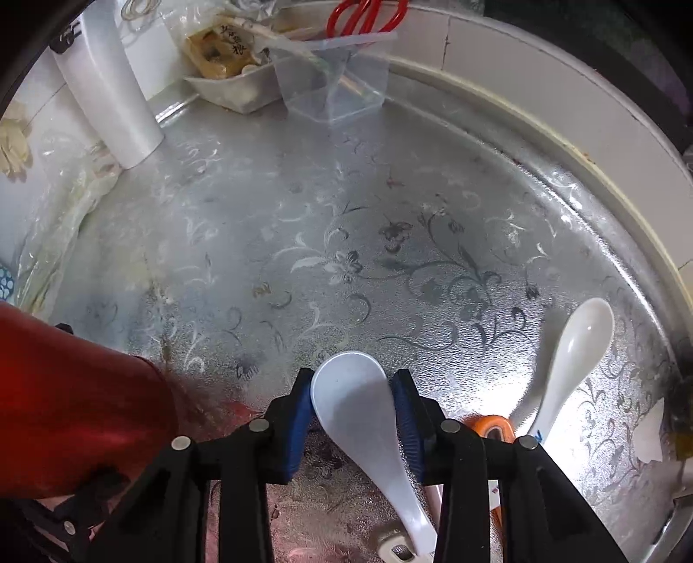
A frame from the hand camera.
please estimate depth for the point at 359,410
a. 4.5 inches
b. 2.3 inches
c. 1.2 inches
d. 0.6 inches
a
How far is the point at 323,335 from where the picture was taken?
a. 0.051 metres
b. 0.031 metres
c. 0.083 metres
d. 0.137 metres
d
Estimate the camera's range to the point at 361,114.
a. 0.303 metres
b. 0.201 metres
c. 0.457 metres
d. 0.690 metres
b
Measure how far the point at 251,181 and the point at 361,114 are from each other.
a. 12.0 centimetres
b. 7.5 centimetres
a
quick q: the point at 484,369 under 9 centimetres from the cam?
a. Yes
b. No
b
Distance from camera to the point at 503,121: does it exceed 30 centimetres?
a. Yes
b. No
b
